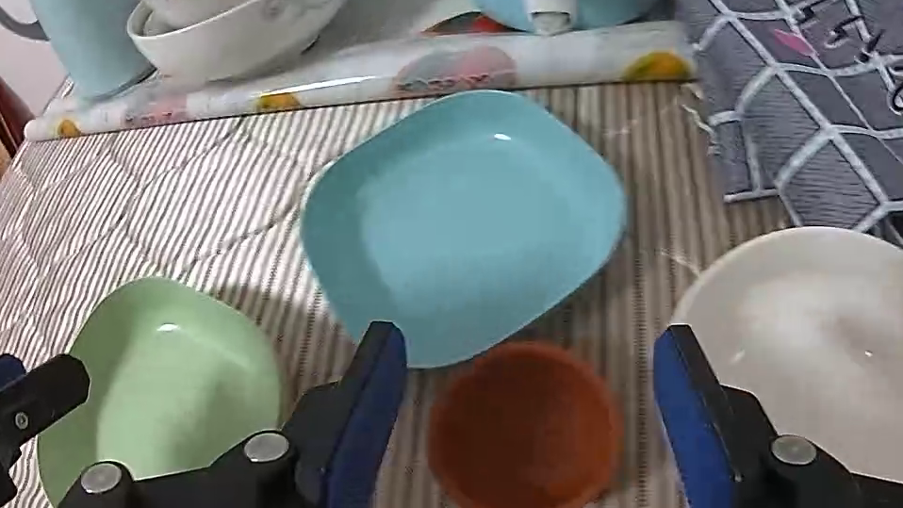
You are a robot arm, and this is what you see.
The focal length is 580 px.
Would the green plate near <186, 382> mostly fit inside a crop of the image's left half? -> yes
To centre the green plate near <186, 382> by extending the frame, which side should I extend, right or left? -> left
